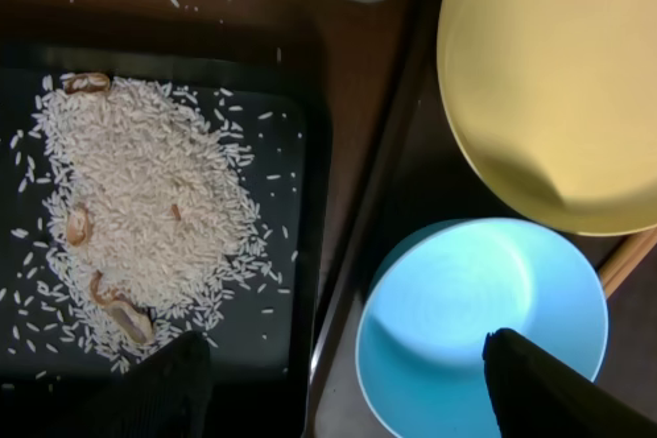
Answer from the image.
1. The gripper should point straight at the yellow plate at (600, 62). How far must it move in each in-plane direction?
Correction is 13.2 cm right and 4.0 cm up.
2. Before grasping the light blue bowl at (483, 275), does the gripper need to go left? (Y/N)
N
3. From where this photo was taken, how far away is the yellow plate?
Roughly 21.9 cm.
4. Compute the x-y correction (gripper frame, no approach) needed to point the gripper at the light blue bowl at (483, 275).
It's 7.7 cm right and 6.8 cm down.
